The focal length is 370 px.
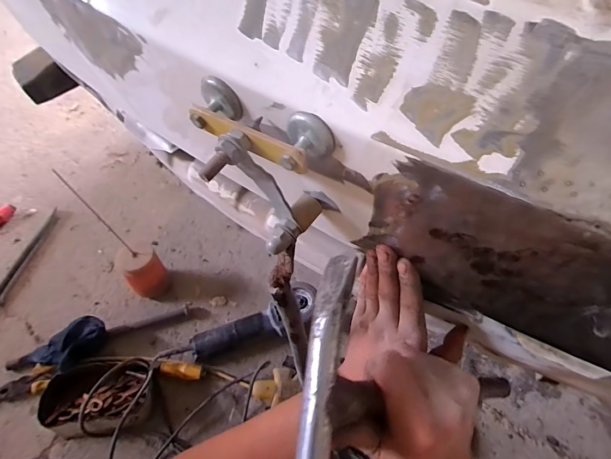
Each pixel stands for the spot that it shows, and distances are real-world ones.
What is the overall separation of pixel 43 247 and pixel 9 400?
37.8cm

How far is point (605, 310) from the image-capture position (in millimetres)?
225

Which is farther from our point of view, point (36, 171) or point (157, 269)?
point (36, 171)

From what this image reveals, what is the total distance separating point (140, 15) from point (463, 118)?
0.240m

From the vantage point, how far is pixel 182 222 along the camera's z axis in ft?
3.358

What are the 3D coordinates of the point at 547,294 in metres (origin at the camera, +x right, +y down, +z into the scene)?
(0.159, 0.042, 0.241)

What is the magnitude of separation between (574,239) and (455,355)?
0.646 feet

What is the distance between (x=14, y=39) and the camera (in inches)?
51.66

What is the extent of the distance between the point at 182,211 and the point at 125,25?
79.2cm

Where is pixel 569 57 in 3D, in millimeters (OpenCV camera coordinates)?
(113, -73, 157)

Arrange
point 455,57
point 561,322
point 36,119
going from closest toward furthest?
point 455,57 → point 561,322 → point 36,119

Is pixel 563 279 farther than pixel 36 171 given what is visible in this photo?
No

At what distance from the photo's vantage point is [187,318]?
857 millimetres

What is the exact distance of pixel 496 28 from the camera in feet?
0.535

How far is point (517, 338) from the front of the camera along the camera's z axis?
0.317m

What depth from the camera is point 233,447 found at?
354mm

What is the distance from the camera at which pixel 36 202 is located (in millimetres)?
1040

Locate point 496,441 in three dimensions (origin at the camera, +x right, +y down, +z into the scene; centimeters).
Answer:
(39.4, 43.6, 75.9)

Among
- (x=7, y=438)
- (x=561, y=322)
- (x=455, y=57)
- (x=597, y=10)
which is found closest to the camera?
(x=597, y=10)

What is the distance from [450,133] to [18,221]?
1177 mm

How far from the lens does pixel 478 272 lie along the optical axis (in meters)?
0.262

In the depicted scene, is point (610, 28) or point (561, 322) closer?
point (610, 28)

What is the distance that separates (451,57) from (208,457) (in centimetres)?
37.9
